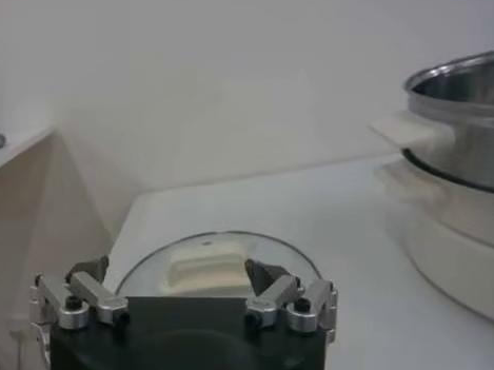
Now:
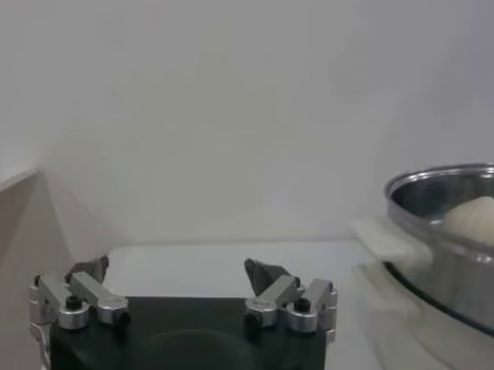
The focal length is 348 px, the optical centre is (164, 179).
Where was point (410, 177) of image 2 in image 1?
[430, 72]
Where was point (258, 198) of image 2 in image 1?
[275, 128]
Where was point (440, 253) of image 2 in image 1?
[465, 130]
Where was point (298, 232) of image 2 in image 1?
[318, 157]
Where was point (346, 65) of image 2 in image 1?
out of view
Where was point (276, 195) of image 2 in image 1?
[292, 122]
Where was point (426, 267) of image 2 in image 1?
[449, 146]
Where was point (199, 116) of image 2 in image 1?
[206, 51]
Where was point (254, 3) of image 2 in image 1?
out of view
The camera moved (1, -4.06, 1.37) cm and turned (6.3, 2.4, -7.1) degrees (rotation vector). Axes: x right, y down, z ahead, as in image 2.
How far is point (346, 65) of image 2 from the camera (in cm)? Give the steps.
In image 1: out of view, so can't triangulate
Estimated depth ≈ 66.3 cm
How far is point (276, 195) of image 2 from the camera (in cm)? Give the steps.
In image 1: (292, 122)
Lens distortion: small
With the camera's turn undone = (292, 122) rotated by (-6.3, -2.4, 7.1) degrees = (278, 176)
Parallax in y = 176 - 195 = -19 px
Pixels from centre = 176 - 179 = -3 px
Depth = (focal length × move down - pixels from centre × move ahead) / parallax = (348 × (-4.06) - (-3) × 1.37) / (-19) = (-1412.88 - (-4.11)) / (-19) = -1408.77 / (-19) = 74.1 cm
